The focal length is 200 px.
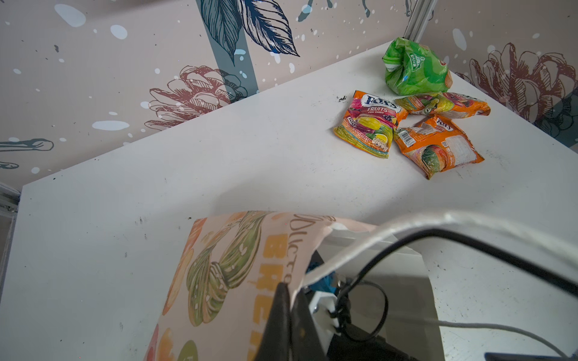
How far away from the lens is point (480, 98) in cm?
52.7

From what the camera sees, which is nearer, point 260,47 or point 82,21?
point 82,21

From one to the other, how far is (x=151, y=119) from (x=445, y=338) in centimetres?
70.4

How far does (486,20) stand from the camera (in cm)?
52.5

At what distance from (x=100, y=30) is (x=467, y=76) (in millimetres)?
915

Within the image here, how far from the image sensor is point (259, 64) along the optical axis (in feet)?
1.791

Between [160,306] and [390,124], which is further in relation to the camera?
[390,124]

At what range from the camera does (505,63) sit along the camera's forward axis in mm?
527

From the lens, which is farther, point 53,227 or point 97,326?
point 53,227

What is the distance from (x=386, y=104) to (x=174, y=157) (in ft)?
1.679

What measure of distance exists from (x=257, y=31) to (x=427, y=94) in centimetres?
42.2

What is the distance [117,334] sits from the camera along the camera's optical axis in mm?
314

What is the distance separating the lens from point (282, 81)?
610mm

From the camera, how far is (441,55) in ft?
2.154

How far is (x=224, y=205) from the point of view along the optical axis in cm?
41.3

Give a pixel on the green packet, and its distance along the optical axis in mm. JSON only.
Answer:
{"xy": [412, 67], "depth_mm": 462}

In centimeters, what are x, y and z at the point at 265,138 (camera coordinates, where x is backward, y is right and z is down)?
(-49.5, -5.3, -8.6)

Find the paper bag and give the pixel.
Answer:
[225, 265]

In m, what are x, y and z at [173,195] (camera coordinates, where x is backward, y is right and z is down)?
(-0.430, -0.241, 0.038)
